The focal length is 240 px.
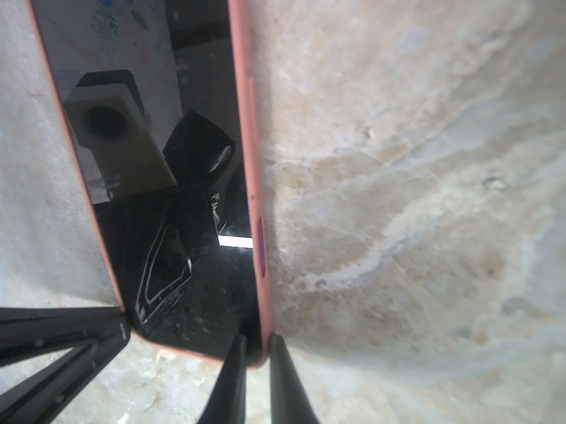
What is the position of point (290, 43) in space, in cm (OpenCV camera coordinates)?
(0.2, -4.5, 6.8)

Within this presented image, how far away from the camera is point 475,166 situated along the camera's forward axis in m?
0.07

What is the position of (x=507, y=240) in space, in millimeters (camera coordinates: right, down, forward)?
(60, 7, 72)

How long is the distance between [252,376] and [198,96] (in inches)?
4.58

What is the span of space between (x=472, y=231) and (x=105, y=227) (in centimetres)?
13.2

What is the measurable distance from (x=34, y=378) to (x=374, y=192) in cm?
15.5

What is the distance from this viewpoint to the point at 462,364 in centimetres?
8.6

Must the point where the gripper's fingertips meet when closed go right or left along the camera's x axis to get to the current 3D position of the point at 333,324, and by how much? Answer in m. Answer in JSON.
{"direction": "right", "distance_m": 0.030}

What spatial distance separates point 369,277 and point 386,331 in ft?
0.07

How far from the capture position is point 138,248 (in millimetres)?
96

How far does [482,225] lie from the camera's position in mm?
72

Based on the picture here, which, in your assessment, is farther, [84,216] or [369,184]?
[84,216]

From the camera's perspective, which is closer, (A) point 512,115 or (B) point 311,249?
(A) point 512,115

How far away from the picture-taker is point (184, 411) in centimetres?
13.6

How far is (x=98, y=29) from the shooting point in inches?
2.89

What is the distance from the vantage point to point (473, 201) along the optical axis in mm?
71

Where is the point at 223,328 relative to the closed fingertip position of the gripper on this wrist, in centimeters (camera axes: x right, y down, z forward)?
(-1.4, -0.5, 0.4)

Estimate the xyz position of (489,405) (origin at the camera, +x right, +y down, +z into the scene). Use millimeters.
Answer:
(69, 61, 88)

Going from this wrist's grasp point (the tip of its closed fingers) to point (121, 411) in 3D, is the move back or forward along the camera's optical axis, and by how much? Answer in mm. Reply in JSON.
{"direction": "forward", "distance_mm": 63}

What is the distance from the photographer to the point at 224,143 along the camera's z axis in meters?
0.08

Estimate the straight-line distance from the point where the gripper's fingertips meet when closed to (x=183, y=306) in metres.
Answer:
0.04

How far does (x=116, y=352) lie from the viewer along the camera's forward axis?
107 millimetres

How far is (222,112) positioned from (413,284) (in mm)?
80

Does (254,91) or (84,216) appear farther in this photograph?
(84,216)
